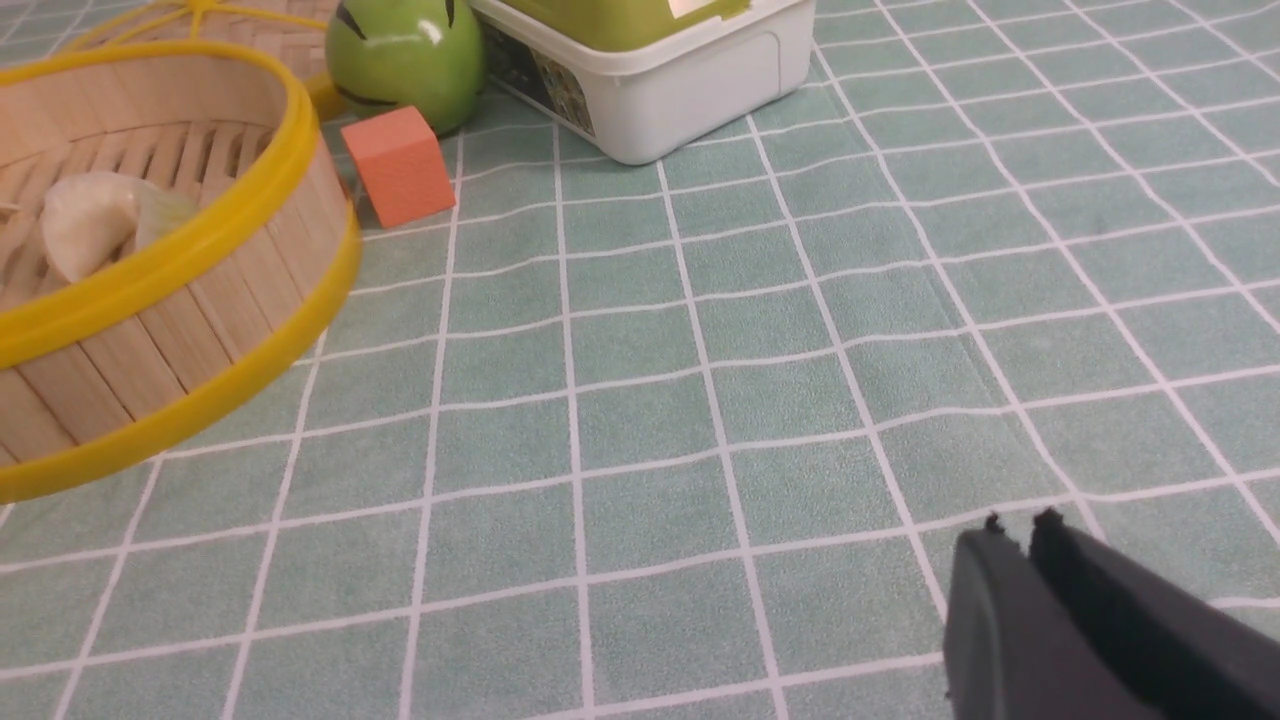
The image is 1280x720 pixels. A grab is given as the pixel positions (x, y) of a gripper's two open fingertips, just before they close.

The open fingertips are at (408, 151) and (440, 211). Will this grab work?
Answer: Yes

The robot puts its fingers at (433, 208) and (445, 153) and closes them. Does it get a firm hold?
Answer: Yes

